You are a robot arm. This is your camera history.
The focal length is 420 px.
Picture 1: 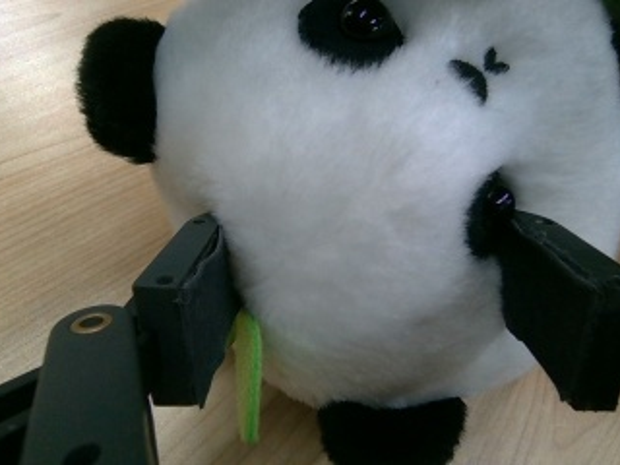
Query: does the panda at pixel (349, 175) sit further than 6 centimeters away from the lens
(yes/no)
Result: Yes
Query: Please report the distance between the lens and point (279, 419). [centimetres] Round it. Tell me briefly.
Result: The scene depth at point (279, 419) is 13 centimeters.
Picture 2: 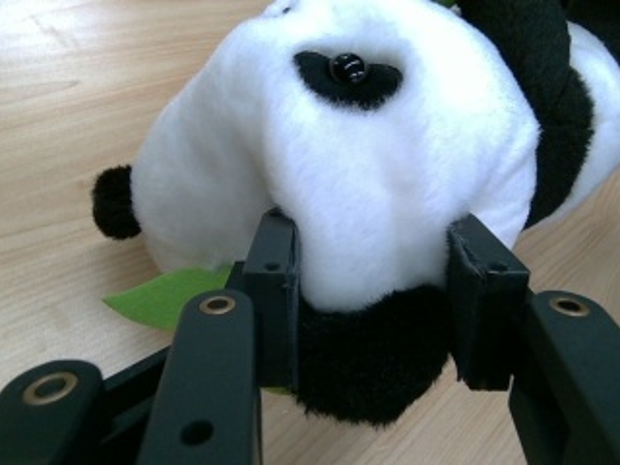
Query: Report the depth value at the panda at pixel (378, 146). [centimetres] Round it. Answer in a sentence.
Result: The panda at pixel (378, 146) has a depth from the camera of 11 centimeters.
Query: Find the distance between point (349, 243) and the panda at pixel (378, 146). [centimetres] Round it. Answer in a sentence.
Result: The Euclidean distance from point (349, 243) to the panda at pixel (378, 146) measures 3 centimeters.
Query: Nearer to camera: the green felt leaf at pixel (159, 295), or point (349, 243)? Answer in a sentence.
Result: Of the green felt leaf at pixel (159, 295) and point (349, 243), the camera is closer to point (349, 243).
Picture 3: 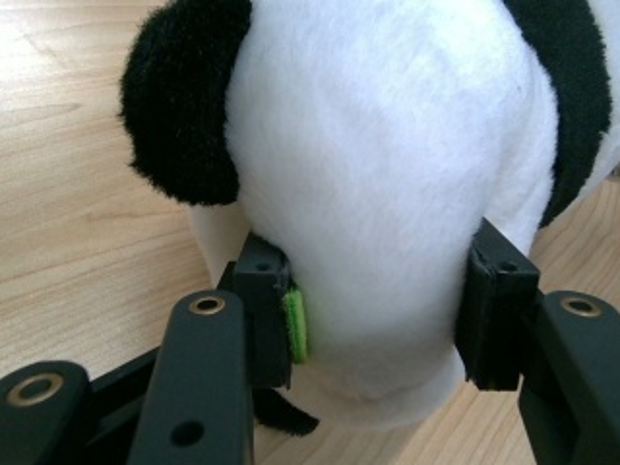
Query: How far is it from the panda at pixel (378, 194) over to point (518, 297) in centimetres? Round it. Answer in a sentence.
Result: The actual distance between the panda at pixel (378, 194) and point (518, 297) is close to 3 centimeters.
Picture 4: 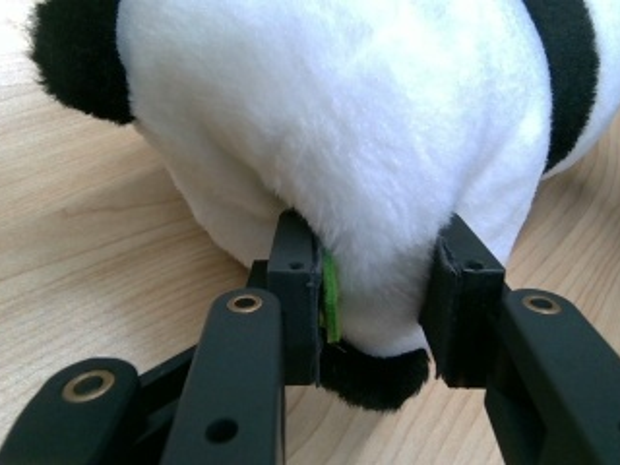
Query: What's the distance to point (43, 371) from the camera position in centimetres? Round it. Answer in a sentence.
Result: From the viewpoint of this photo, point (43, 371) is 12 centimeters away.
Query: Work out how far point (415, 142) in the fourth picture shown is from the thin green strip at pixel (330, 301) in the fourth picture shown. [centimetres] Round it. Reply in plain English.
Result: Straight-line distance, point (415, 142) in the fourth picture shown to the thin green strip at pixel (330, 301) in the fourth picture shown: 4 centimeters.
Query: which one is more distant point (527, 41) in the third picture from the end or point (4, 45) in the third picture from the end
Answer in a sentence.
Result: Measured from the camera, the farther of point (527, 41) in the third picture from the end and point (4, 45) in the third picture from the end is point (4, 45) in the third picture from the end.
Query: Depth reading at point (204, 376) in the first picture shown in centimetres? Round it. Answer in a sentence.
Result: The depth of point (204, 376) in the first picture shown is 8 centimeters.
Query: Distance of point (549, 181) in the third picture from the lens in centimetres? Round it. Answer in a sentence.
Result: From the lens, point (549, 181) in the third picture is about 11 centimeters away.
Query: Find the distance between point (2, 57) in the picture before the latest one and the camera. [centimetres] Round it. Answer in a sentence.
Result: From where the picture was taken, point (2, 57) in the picture before the latest one is about 19 centimeters away.
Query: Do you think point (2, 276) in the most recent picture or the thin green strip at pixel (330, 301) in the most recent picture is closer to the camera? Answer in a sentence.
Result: Looking at point (2, 276) in the most recent picture and the thin green strip at pixel (330, 301) in the most recent picture, what sits nearer the lens is the thin green strip at pixel (330, 301) in the most recent picture.
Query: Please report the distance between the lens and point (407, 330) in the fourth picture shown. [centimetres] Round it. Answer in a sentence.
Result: Point (407, 330) in the fourth picture shown appears at a camera distance of 10 centimeters.
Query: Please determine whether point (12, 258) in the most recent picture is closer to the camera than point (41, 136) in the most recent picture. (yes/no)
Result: Yes
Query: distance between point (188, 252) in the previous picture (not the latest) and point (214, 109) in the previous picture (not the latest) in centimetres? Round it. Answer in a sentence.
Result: Taking depth into account, point (188, 252) in the previous picture (not the latest) and point (214, 109) in the previous picture (not the latest) are 9 centimeters apart.
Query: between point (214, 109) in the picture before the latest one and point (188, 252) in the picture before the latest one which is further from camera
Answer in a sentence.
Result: In terms of distance to the camera, between point (214, 109) in the picture before the latest one and point (188, 252) in the picture before the latest one the larger belongs to point (188, 252) in the picture before the latest one.
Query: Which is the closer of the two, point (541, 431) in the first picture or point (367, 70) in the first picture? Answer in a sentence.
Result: Of point (541, 431) in the first picture and point (367, 70) in the first picture, the camera is closer to point (367, 70) in the first picture.
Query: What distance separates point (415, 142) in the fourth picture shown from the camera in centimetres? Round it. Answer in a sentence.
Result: From the lens, point (415, 142) in the fourth picture shown is about 8 centimeters away.
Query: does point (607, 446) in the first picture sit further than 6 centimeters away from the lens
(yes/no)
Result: Yes
